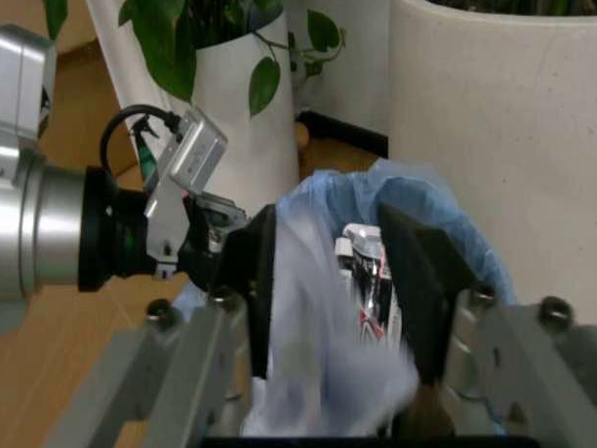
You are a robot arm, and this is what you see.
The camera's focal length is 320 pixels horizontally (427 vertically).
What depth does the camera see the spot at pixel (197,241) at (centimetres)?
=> 26.5 centimetres
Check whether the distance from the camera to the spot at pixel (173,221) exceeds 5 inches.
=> Yes
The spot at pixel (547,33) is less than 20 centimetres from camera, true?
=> No
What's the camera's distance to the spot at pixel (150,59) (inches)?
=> 25.3 inches
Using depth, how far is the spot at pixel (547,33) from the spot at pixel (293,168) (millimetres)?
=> 788 millimetres
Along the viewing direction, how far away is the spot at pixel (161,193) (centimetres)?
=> 24.4 centimetres
